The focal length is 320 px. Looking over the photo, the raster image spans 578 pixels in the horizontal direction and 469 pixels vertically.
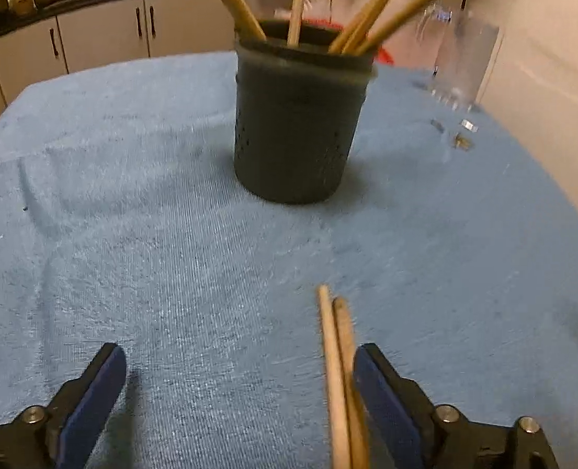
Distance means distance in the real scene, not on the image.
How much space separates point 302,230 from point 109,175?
0.138 meters

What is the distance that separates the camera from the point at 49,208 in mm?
169

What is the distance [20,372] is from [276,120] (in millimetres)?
183

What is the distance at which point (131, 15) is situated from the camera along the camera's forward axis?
3.108 feet

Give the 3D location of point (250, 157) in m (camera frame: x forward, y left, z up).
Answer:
(0.191, 0.022, 0.047)

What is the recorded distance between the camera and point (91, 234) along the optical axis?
0.162 metres

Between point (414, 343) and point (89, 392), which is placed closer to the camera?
point (89, 392)

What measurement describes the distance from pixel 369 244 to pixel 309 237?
1.46 inches

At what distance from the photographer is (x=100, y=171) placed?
0.199m

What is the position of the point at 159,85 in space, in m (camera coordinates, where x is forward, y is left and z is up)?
(0.307, 0.136, 0.168)

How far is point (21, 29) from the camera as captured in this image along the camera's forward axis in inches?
29.65

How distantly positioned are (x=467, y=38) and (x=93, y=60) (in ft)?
4.389

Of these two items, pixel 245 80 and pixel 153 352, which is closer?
pixel 153 352

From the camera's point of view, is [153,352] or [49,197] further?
[49,197]

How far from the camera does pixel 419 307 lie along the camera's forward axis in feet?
0.544

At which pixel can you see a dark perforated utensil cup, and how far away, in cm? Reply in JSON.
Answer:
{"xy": [298, 120], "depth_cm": 16.2}

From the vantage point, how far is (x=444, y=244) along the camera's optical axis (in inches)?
7.99

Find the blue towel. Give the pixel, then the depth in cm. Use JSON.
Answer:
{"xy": [165, 251], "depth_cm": 16.3}

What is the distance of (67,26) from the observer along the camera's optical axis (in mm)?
856
